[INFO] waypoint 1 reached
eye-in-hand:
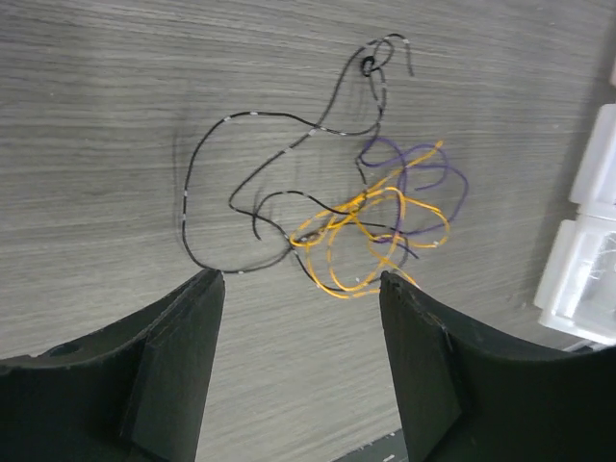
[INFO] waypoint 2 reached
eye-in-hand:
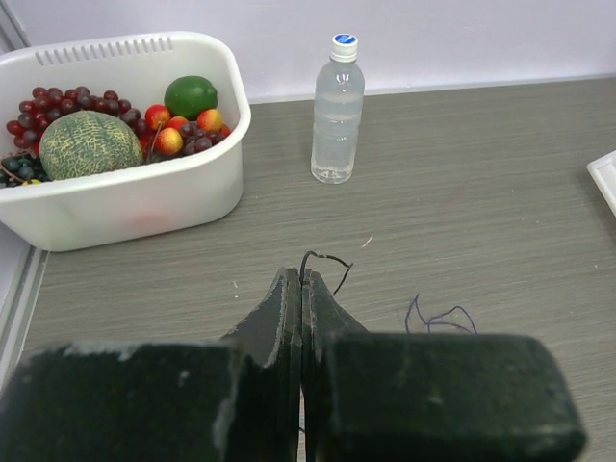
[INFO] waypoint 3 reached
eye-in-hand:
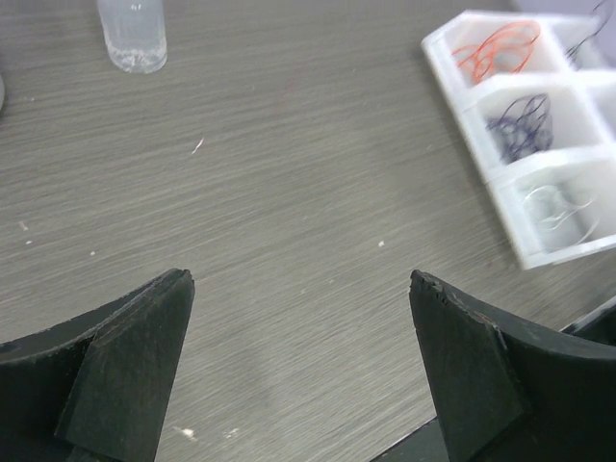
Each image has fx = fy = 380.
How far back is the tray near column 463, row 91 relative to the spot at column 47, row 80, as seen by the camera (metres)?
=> 0.109m.
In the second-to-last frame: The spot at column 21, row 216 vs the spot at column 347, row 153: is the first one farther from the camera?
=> No.
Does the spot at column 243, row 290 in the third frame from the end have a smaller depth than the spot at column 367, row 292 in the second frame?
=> Yes.
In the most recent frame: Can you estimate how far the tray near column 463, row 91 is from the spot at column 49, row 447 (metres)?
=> 0.566m.
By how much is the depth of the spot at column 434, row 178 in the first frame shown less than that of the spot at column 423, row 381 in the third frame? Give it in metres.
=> 0.108m.
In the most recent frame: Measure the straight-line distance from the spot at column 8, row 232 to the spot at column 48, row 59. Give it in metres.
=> 0.206m.
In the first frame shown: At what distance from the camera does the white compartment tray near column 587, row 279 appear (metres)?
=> 0.374m.
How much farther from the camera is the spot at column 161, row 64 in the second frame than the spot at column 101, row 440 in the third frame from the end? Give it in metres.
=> 0.496m.
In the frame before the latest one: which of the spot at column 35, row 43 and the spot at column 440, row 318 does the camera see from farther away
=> The spot at column 35, row 43.
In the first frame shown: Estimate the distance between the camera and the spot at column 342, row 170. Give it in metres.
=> 0.246m.
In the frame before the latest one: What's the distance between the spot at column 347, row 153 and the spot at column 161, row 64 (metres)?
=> 0.310m.
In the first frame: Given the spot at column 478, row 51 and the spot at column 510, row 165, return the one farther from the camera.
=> The spot at column 510, row 165.
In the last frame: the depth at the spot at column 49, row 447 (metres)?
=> 0.069m.
